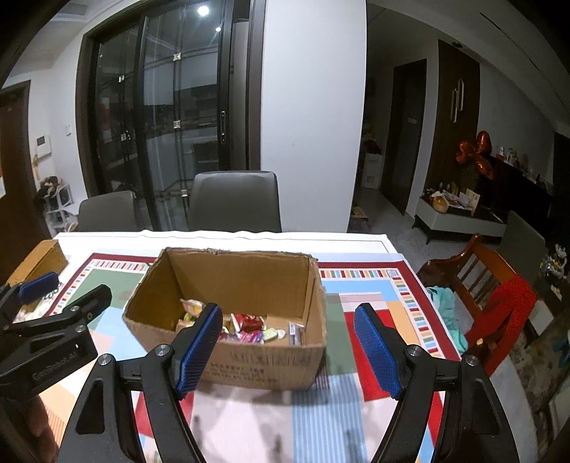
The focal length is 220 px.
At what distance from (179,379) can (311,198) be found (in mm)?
1388

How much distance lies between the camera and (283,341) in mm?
334

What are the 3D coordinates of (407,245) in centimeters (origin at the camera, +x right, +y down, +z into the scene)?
(120.6, 0.6, 199.2)

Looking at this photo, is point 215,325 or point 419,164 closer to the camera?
point 215,325

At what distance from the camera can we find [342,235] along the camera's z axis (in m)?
0.663

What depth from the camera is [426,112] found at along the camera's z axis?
1789 millimetres

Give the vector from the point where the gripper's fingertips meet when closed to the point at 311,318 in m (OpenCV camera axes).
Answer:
(0.031, 0.066, 0.167)

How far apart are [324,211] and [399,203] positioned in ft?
6.081

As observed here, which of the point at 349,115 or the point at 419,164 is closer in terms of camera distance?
the point at 349,115

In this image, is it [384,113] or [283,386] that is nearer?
[283,386]

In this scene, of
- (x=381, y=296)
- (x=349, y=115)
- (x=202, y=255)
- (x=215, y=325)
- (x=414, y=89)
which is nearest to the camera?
(x=215, y=325)

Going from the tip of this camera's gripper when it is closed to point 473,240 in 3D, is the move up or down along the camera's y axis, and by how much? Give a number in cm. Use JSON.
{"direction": "up", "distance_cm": 5.2}

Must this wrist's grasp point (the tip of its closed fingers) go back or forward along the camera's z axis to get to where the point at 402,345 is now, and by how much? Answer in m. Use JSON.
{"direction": "back", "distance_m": 0.052}

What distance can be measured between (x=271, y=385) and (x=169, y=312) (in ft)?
0.652

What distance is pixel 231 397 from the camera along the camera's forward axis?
0.259 meters

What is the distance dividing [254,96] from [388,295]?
119.9cm

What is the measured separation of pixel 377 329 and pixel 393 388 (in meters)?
0.031

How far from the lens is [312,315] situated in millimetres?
280

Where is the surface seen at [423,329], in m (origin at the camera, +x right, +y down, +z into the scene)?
(0.273, 0.170, 0.358)

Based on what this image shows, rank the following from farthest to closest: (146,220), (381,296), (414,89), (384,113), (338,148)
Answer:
(384,113)
(414,89)
(146,220)
(338,148)
(381,296)

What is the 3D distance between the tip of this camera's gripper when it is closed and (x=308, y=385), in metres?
0.200

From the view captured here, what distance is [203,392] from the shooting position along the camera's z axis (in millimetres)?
258

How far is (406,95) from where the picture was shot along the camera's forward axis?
2.168 m

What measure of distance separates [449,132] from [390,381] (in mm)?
2641

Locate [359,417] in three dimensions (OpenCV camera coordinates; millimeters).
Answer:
(103, 249, 232)

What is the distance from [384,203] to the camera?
9.613 ft

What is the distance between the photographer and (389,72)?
92.24 inches
